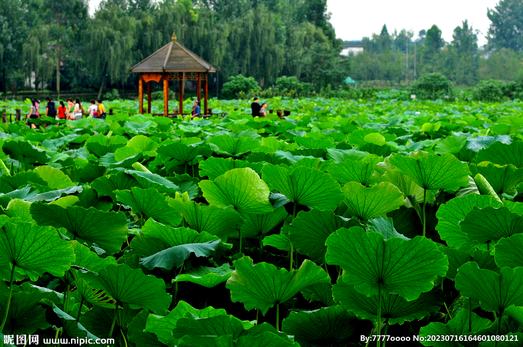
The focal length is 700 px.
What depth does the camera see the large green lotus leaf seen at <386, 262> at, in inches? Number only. 138.8
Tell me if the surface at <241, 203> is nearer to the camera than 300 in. Yes.
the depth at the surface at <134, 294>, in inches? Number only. 140.3
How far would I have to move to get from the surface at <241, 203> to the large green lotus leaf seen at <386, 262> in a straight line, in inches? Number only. 31.7
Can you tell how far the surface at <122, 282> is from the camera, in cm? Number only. 355.5
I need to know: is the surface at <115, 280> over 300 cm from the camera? Yes.
